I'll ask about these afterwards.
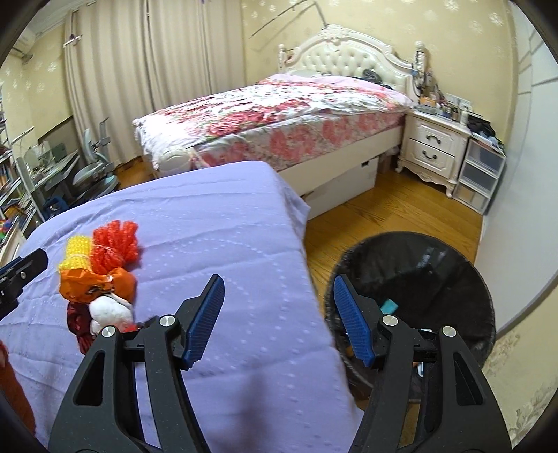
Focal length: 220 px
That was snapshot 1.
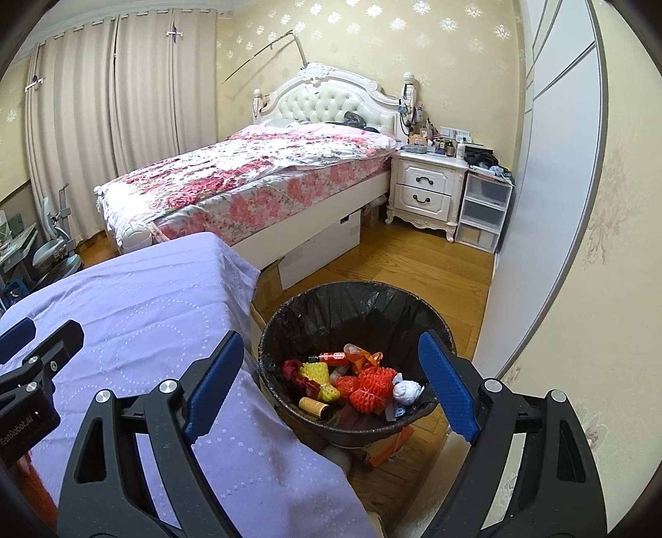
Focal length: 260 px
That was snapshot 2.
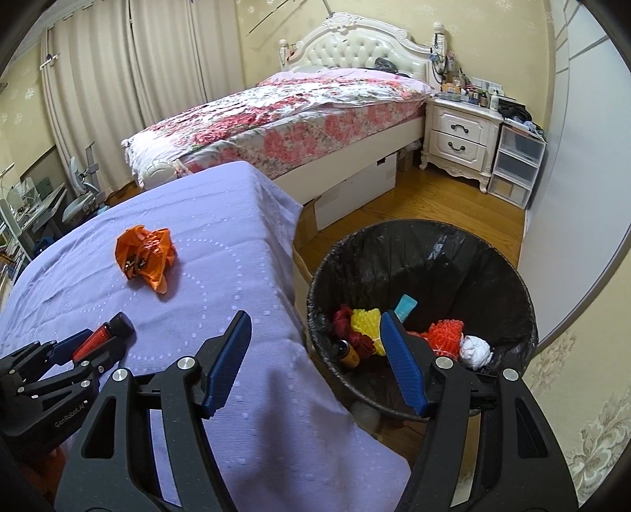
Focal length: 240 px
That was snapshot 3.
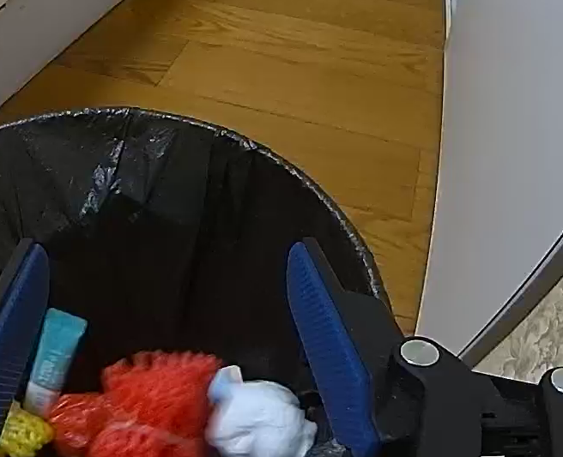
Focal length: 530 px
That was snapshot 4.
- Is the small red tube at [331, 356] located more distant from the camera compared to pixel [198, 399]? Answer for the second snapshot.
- Yes
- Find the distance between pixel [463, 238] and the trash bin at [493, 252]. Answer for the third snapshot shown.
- About 50 millimetres
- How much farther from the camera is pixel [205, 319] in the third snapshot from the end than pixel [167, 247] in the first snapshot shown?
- 37 millimetres
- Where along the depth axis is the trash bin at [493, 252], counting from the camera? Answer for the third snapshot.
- About 266 millimetres
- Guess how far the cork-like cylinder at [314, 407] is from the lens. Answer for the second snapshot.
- About 315 millimetres
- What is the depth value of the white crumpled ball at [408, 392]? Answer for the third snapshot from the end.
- About 327 millimetres
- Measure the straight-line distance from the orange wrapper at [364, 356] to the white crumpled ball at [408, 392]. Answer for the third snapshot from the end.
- About 85 millimetres
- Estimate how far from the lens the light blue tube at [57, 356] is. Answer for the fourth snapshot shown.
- About 277 millimetres
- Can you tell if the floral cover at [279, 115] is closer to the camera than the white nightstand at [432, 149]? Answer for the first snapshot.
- Yes
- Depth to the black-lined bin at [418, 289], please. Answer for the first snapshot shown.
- About 293 millimetres
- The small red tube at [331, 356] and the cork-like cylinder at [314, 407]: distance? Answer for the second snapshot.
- About 101 millimetres
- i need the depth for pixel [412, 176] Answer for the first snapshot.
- About 1507 millimetres
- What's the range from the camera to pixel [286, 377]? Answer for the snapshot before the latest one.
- About 124 millimetres
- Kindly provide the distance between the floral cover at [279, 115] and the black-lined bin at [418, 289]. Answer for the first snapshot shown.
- About 697 millimetres
